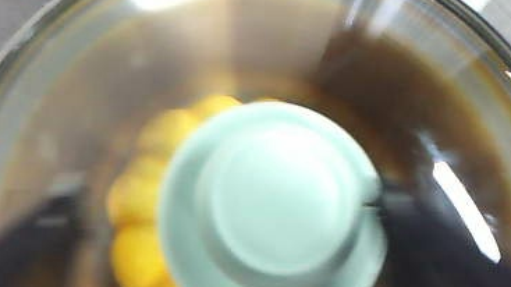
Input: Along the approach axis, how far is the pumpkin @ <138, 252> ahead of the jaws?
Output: 2.4 cm from the fingertips.
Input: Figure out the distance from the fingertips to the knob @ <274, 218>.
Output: Around 1.1 cm to the knob @ <274, 218>.
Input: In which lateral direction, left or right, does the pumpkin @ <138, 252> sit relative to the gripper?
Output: Should be left.
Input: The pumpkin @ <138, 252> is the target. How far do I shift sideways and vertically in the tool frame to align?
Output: It's 2.4 cm left and 3.1 cm down.
